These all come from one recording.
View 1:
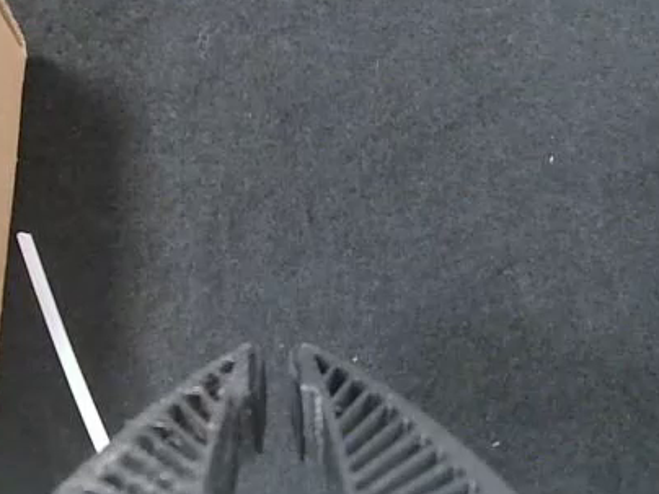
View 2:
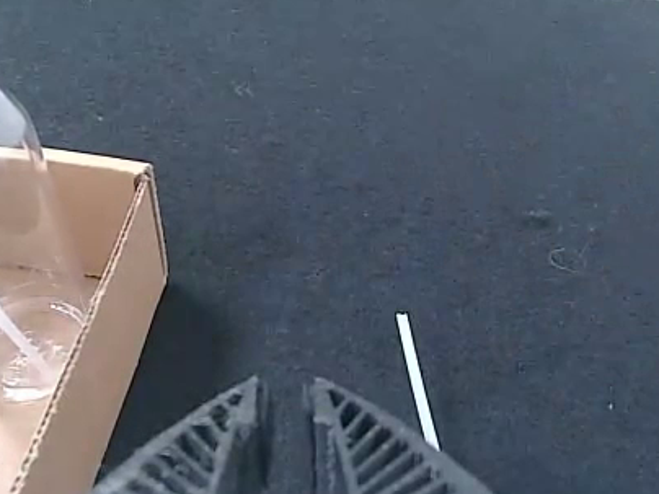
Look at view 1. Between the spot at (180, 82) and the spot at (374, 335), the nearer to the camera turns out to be the spot at (374, 335).
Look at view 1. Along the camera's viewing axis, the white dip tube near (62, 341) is 18.3 centimeters out.
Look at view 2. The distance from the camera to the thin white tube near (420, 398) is 24.4 centimeters.
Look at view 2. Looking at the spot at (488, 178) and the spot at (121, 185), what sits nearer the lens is the spot at (121, 185).
